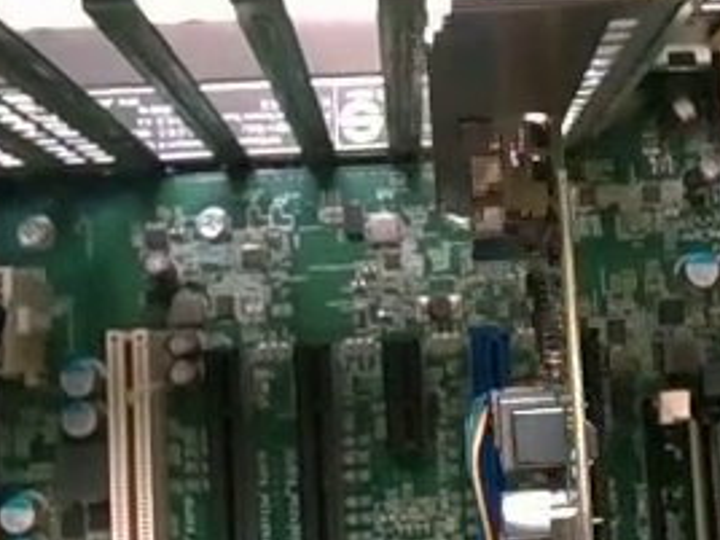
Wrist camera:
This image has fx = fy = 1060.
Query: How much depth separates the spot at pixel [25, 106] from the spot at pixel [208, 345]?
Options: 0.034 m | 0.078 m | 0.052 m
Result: 0.052 m
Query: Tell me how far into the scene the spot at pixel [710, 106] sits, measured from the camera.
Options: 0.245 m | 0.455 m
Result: 0.245 m
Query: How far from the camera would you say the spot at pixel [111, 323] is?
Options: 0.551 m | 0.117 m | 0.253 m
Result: 0.253 m
